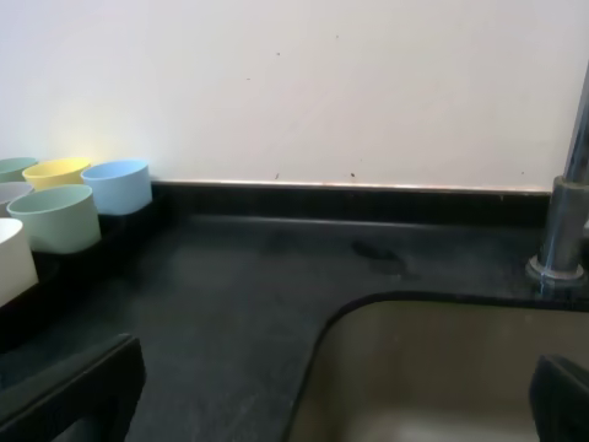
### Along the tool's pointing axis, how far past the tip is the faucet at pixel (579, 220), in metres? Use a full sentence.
Looking down the gripper's axis, the fingertips are behind the faucet at pixel (579, 220) by 0.25m.

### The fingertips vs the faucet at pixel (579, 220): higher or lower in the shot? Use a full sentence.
In the shot, the fingertips appear lower than the faucet at pixel (579, 220).

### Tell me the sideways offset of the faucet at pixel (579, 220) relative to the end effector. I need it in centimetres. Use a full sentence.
Measured left/right from the fingertips, the faucet at pixel (579, 220) sits 21cm right.

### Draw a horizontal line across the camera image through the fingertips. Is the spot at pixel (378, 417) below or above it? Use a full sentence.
In the camera image, the spot at pixel (378, 417) is below the fingertips.

